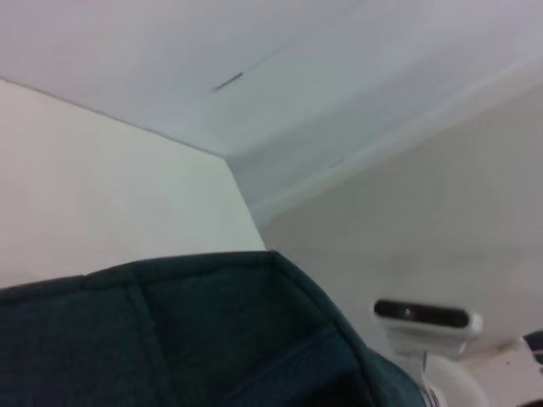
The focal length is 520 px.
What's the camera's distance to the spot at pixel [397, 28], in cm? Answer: 67.1cm
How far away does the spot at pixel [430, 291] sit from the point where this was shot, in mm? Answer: 1439mm
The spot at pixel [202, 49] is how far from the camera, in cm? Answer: 52.1cm
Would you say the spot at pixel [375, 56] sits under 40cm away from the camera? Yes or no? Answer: no
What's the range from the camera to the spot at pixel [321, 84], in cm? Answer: 73.7cm
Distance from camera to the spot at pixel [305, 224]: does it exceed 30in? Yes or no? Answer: yes
